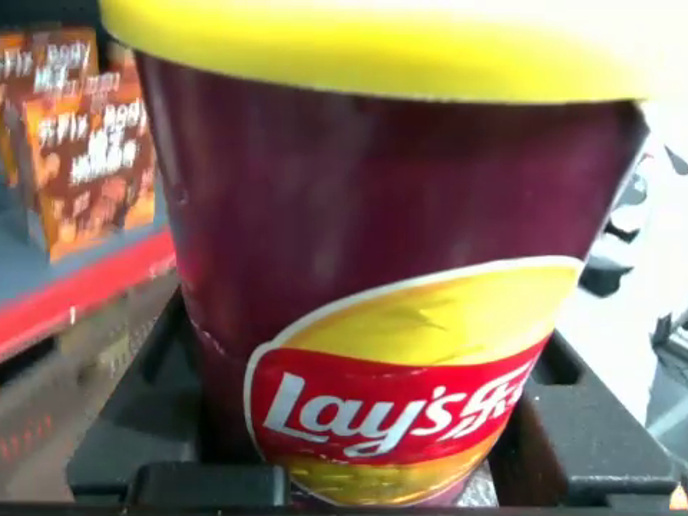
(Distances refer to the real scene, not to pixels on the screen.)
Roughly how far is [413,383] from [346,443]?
16 mm

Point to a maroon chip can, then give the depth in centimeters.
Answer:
(386, 273), 5.2 centimeters

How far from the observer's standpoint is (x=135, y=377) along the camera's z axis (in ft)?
0.270

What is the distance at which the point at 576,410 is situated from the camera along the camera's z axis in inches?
3.16

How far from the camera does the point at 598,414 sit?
0.262 ft

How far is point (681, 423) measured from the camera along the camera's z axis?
5.160 feet

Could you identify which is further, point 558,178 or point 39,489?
point 39,489

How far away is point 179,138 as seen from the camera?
5.2 centimetres

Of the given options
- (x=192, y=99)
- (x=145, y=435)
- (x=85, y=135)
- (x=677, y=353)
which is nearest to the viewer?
(x=192, y=99)

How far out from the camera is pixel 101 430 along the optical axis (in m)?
0.073

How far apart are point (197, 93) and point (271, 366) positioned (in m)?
0.036

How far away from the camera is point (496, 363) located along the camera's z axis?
2.55 inches

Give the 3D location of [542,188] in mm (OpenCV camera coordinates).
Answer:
(20, -7, 50)

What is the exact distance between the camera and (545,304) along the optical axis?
2.48 inches

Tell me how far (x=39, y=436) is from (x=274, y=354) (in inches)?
18.25

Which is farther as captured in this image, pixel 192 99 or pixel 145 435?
pixel 145 435

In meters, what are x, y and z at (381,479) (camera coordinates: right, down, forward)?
(0.006, 0.035, 0.075)

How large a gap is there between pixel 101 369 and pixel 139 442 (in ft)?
1.470
